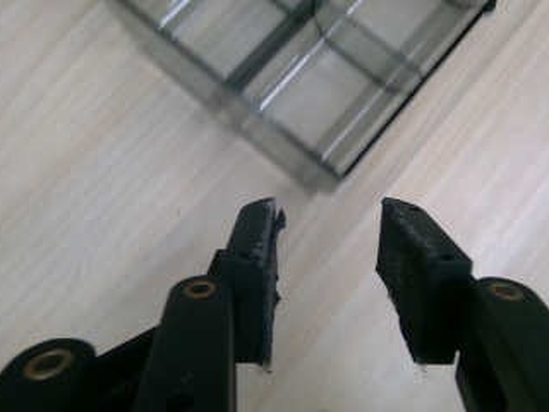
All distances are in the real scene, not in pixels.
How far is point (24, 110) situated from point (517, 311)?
204mm

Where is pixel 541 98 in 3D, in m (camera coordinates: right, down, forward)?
(0.132, -0.053, 0.175)

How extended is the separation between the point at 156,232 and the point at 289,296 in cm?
6.4

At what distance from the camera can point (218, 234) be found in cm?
16.7

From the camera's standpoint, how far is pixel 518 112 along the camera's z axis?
6.85 inches

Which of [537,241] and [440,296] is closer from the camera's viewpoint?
[440,296]

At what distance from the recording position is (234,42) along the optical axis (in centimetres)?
18.0

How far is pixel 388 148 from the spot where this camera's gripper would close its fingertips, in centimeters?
7.8

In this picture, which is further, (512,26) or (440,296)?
(512,26)

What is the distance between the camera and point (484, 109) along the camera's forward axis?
0.572 ft

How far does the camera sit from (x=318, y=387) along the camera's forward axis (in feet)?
0.512

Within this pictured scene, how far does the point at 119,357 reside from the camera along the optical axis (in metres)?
0.066

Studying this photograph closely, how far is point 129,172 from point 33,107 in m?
0.055

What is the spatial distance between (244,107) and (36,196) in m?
0.101

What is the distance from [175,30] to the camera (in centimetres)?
18.2

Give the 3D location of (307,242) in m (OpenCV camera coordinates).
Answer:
(0.015, 0.016, 0.165)

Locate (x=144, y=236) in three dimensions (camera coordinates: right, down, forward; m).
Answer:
(-0.057, 0.013, 0.167)

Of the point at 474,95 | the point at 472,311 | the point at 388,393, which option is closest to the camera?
the point at 472,311

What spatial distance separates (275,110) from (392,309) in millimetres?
105

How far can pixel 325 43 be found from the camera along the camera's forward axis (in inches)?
7.06

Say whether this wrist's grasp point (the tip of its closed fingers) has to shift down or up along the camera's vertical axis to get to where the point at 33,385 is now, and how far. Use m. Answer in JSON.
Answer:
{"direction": "down", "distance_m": 0.017}

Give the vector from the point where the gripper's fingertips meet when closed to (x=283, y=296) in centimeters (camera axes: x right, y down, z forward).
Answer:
(-1.2, 3.2, 4.9)

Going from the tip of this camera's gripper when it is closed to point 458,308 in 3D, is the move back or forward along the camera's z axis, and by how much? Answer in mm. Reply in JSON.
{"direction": "back", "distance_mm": 40}

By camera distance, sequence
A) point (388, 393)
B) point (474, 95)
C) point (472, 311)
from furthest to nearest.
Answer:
point (474, 95) > point (388, 393) > point (472, 311)

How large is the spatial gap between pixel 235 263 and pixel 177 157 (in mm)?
110

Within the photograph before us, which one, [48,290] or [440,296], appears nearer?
[440,296]

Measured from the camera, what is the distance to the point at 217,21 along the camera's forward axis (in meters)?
0.182
